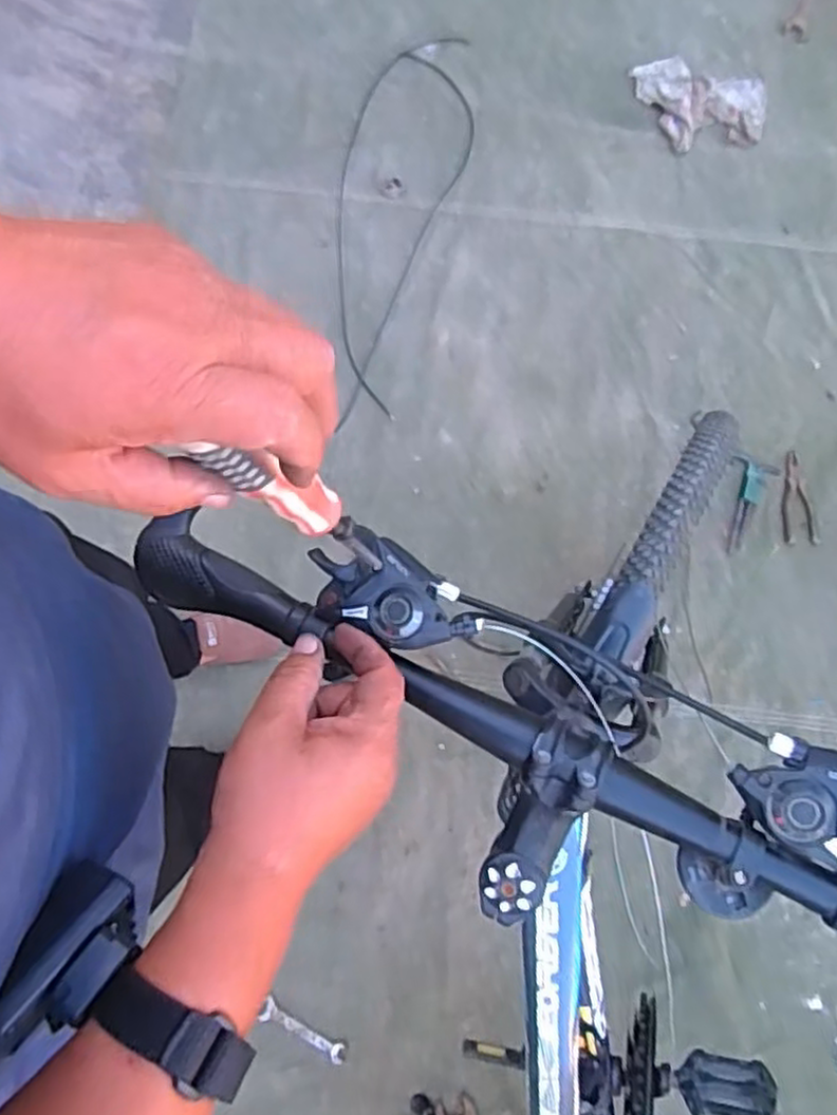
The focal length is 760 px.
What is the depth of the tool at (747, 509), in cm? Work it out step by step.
Edges: (772, 466), (727, 553)
Actual span across the line of sight ≈ 16.1 cm
Apparent span = √((772 - 727)² + (553 - 466)²) = 98 px
Distance = focal length × actual span / apparent span = 760 × 16.1 / 98 = 124.9 cm
